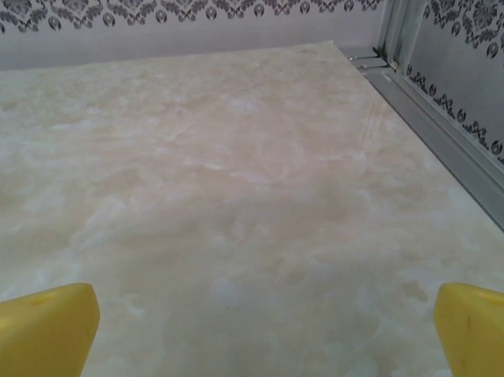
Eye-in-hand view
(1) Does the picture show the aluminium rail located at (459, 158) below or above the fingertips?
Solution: above
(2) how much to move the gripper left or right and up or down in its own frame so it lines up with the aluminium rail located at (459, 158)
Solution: right 16.2 centimetres, down 4.3 centimetres
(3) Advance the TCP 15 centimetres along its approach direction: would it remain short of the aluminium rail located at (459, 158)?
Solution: yes
